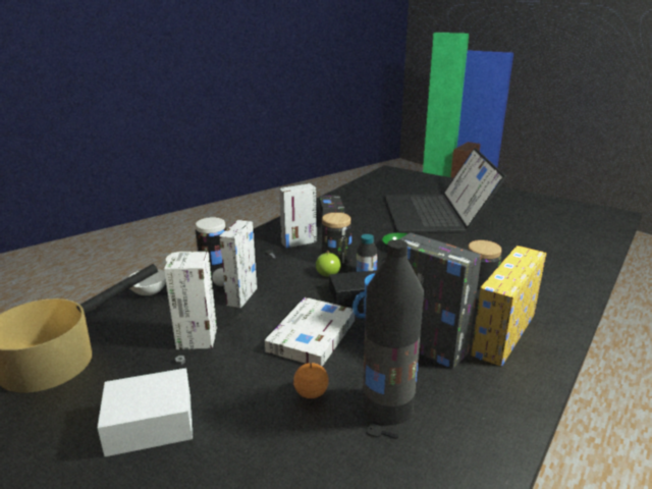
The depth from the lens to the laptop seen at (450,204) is 174.6 centimetres.
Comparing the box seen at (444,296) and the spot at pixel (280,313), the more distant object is the spot at pixel (280,313).
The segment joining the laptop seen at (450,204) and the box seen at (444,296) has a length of 85.2 centimetres.
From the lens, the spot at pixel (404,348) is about 80.1 centimetres away.
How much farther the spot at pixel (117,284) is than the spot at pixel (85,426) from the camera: 20.6 centimetres.
